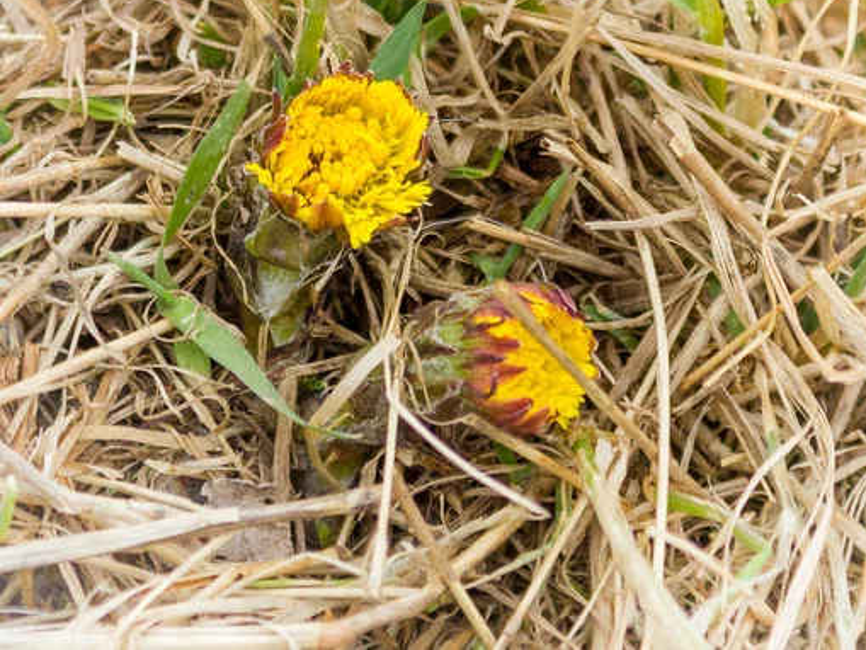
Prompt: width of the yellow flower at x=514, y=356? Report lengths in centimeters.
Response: ~1.5 cm

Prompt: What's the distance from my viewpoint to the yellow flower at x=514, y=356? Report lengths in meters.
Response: ~0.129 m

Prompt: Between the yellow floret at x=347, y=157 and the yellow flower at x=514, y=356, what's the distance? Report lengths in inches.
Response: ~0.9 in

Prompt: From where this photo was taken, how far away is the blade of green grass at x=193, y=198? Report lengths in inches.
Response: ~5.5 in

